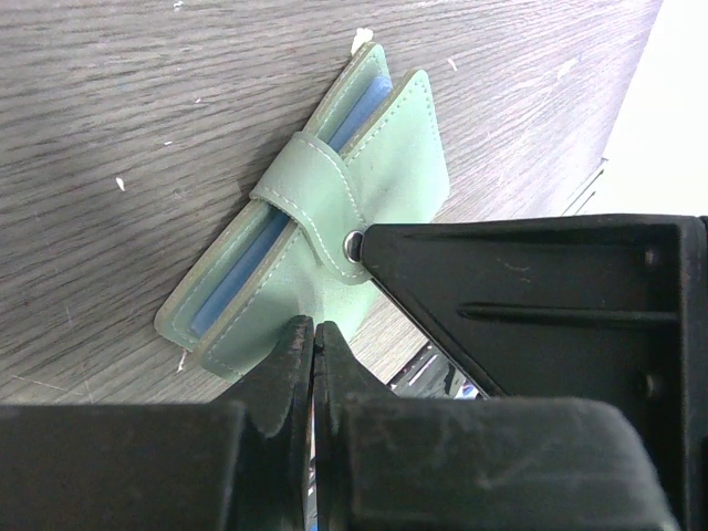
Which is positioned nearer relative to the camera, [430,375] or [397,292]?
[397,292]

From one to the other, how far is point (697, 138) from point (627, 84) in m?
0.108

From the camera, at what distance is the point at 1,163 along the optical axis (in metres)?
0.076

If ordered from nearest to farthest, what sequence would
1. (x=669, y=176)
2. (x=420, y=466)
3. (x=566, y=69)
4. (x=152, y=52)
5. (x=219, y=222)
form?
(x=420, y=466)
(x=152, y=52)
(x=219, y=222)
(x=566, y=69)
(x=669, y=176)

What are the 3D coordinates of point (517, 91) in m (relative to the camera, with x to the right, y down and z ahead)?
(0.087, -0.094, 0.264)

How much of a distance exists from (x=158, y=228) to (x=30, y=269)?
0.028 m

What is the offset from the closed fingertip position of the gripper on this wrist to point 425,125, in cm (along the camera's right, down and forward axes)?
(3.6, -6.3, 0.4)

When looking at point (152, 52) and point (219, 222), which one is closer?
point (152, 52)

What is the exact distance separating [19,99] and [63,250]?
0.029 m

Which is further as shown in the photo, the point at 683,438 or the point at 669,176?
the point at 669,176

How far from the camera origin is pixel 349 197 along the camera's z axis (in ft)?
0.437

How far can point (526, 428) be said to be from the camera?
0.110 ft

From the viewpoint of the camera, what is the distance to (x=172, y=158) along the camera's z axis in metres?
0.103

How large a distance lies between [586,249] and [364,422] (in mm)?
111

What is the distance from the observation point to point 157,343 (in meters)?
0.121

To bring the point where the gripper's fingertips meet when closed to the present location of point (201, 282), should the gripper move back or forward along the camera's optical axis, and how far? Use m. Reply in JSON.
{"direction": "back", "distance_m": 0.030}

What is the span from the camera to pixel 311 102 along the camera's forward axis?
0.134 meters

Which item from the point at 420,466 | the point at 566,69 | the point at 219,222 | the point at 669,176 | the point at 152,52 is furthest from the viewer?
the point at 669,176

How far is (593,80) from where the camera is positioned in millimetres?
399

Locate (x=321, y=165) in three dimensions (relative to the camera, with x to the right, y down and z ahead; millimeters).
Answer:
(-9, -26, 124)

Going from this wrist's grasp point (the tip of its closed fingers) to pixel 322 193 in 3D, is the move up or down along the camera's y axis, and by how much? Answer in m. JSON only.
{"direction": "up", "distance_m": 0.038}

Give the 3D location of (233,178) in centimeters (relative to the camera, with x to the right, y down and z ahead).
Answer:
(-3.1, -2.2, 12.1)

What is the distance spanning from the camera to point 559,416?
3.4 centimetres

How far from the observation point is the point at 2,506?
0.092 feet

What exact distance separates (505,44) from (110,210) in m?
0.200

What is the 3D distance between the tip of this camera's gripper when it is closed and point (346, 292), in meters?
0.016
